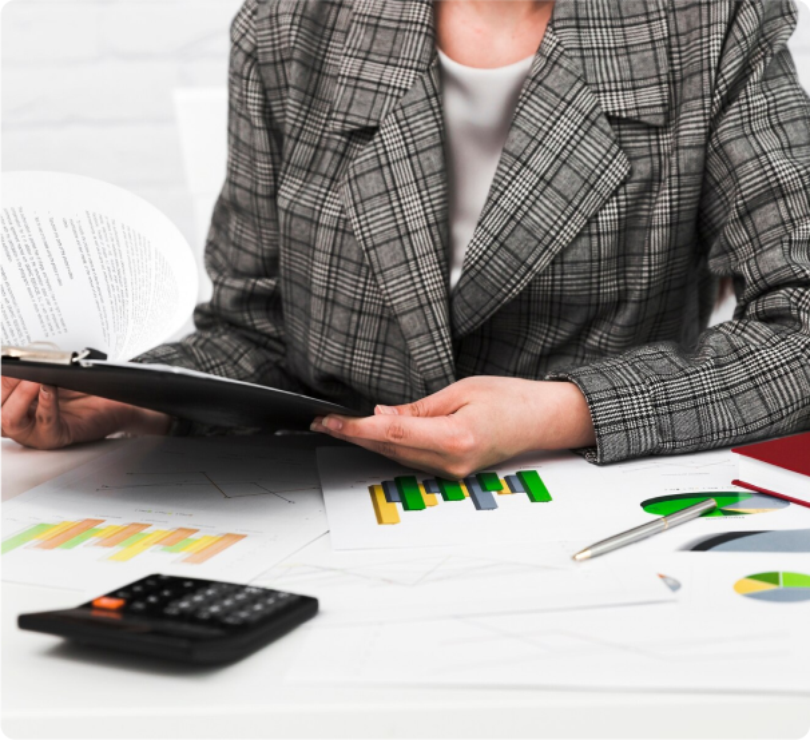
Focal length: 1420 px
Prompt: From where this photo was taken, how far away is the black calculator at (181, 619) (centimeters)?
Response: roughly 74.6cm

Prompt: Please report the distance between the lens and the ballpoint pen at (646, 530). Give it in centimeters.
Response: roughly 87.4cm

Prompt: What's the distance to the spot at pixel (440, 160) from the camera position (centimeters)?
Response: roughly 125.4cm

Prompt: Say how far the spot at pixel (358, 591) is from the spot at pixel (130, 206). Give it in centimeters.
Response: roughly 35.8cm

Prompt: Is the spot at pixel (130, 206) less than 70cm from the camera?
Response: no

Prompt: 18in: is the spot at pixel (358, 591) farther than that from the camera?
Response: yes

